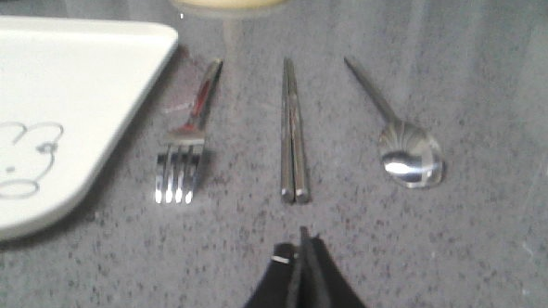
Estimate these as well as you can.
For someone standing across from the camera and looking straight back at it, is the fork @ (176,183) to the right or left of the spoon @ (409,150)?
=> Right
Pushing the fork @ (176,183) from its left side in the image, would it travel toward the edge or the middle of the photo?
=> The middle
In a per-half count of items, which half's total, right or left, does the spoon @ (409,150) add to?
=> Right
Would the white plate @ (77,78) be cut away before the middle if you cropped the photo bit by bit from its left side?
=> Yes
